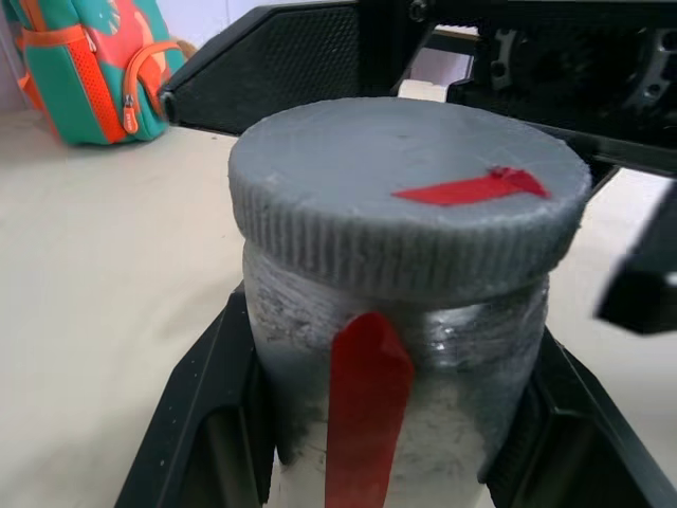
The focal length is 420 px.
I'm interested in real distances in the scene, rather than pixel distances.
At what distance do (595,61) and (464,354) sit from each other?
8.2cm

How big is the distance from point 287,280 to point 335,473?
31 mm

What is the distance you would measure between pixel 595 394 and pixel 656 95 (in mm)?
69

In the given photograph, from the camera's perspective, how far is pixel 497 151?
0.204 feet

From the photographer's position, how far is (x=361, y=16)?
102mm

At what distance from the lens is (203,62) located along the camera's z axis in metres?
0.085

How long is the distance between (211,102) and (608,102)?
0.090 meters

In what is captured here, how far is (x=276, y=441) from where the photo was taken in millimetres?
70

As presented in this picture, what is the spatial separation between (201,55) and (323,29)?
1.14 inches

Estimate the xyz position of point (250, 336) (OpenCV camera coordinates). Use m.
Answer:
(-0.014, 0.013, 0.067)

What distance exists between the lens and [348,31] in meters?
0.102

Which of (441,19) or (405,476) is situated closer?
(405,476)

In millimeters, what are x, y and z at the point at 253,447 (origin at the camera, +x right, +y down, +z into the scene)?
(-13, 29, 62)

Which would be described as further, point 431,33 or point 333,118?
point 431,33

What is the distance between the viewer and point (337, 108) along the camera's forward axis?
0.236 ft

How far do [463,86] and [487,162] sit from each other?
0.239 feet

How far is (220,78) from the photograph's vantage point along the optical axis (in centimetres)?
8.8

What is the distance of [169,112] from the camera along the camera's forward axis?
8.5 centimetres

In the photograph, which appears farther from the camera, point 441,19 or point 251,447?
point 441,19

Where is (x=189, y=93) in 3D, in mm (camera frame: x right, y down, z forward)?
(-31, -33, 86)

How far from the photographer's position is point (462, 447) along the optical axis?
61 mm
